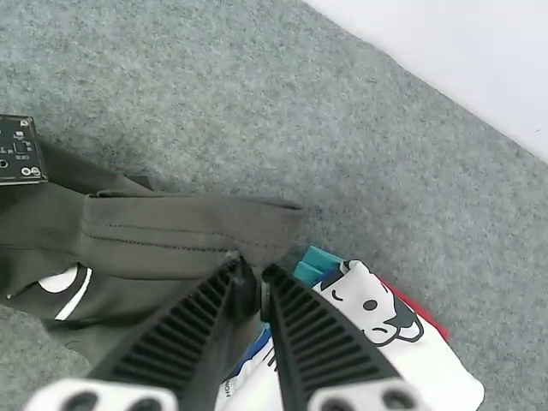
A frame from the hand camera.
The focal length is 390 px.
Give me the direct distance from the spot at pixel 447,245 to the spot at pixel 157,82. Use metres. 0.335m
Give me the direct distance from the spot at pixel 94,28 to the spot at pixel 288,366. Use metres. 0.351m
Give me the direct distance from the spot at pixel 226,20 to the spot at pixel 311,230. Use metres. 0.223m
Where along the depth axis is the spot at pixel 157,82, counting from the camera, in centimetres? 34.9cm
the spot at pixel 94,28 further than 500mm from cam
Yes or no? no
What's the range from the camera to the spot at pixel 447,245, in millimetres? 417mm
